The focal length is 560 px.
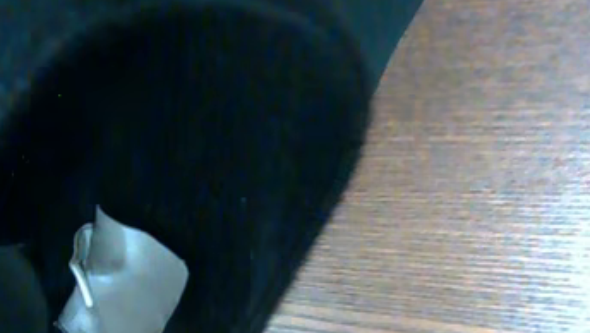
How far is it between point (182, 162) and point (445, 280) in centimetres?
9.7

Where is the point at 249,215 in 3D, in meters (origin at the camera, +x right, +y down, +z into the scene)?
(-0.016, 0.017, 0.190)

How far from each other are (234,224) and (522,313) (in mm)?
100

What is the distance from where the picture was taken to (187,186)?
0.189 m

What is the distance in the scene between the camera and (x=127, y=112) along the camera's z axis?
7.27 inches

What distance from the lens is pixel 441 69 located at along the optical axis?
0.164 metres

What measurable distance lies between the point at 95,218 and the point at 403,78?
11.7cm

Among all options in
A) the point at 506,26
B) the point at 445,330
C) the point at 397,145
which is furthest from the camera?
the point at 445,330

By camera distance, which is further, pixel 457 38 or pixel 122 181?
pixel 122 181

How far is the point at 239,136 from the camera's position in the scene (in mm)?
182

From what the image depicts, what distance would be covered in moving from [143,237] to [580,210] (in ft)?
0.459

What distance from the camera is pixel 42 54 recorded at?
0.575ft

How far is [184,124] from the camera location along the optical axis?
18.2cm

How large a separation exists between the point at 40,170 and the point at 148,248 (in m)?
0.049

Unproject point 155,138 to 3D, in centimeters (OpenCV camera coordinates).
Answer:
(-4.7, -0.9, 18.6)

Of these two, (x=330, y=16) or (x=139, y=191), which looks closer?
(x=330, y=16)

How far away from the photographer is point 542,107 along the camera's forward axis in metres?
0.160

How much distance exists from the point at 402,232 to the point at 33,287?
143 mm

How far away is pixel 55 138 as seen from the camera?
0.627 ft

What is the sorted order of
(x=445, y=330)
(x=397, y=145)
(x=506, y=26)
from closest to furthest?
1. (x=506, y=26)
2. (x=397, y=145)
3. (x=445, y=330)

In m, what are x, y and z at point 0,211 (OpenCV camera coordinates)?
(-0.114, 0.017, 0.204)

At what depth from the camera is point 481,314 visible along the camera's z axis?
19.0cm

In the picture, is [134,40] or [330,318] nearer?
[134,40]
